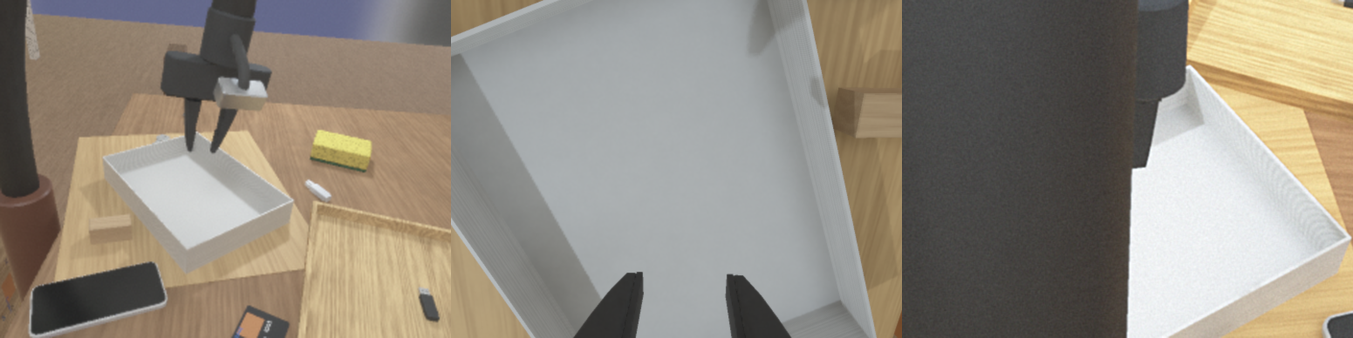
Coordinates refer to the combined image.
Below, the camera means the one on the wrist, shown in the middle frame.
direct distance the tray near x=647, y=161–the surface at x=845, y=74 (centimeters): 13.2
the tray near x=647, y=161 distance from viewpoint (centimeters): 21.9
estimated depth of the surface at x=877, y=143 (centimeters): 23.8
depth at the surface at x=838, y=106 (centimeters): 22.1
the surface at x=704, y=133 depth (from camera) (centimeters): 21.7
